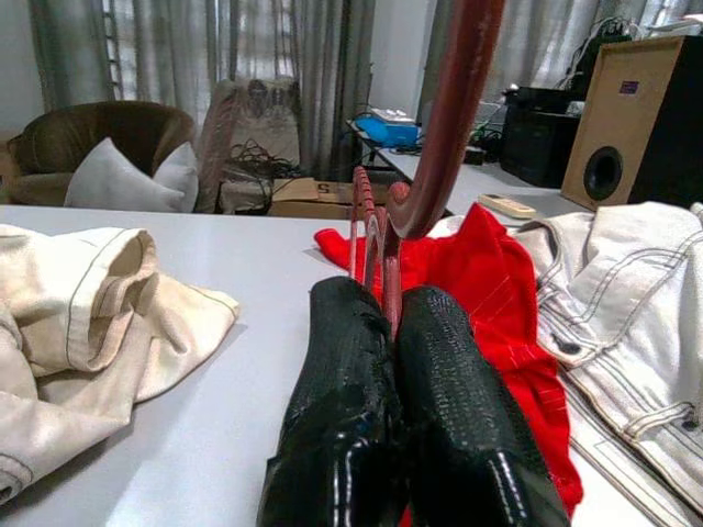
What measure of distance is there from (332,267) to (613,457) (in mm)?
368

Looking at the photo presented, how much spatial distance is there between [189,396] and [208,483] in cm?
8.3

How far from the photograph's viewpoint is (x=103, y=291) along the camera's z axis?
0.996 feet

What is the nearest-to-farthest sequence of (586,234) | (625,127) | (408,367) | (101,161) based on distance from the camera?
(408,367)
(586,234)
(625,127)
(101,161)

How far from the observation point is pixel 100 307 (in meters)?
0.303

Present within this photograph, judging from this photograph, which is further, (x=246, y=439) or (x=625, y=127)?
(x=625, y=127)

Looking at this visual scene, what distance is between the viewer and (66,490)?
0.255m

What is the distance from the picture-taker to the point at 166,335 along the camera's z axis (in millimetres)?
377

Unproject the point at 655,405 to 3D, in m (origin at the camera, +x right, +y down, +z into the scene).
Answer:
(0.229, 0.109, 0.339)

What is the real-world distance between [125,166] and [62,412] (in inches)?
49.74

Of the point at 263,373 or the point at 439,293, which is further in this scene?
the point at 263,373

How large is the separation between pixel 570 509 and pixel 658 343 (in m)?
0.187

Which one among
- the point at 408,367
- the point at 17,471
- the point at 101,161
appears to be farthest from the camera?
the point at 101,161

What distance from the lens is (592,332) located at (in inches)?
15.77

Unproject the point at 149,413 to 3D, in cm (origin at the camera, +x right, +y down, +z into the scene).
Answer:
(-14.3, 10.8, 31.8)

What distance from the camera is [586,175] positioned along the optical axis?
99.0 centimetres

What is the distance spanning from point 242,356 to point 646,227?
0.418 meters

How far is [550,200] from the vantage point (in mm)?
1021

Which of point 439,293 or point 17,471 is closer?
point 439,293

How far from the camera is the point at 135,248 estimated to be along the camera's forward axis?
357 mm

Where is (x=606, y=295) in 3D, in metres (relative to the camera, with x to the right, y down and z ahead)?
(0.233, 0.032, 0.410)

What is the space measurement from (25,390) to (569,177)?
3.551 ft

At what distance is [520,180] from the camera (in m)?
1.192
